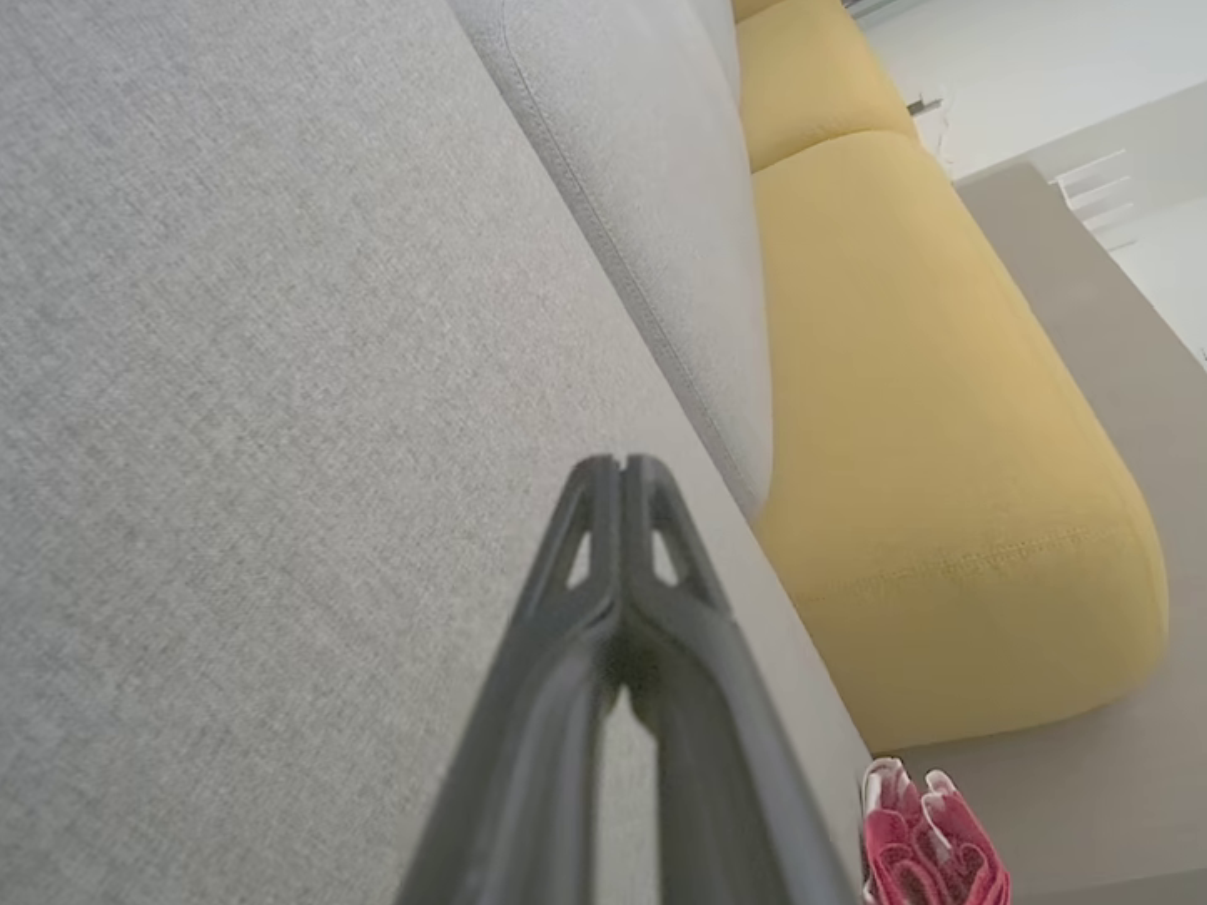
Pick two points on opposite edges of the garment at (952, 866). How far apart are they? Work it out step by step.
True size ≈ 7.9 cm
Edge pixels: (864, 868), (1002, 865)
Size in pixels = √((1002 - 864)² + (868 - 865)²) = 138 px
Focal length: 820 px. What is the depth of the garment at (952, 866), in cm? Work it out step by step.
Depth = focal length · true size / size in pixels = 820 · 7.9 / 138 = 46.9 cm
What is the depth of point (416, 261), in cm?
26.7
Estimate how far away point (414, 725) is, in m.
0.202
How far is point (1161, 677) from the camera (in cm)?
89.2
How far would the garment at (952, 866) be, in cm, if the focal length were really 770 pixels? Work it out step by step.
Depth = focal length · true size / size in pixels = 770 · 7.9 / 138 = 44.1 cm
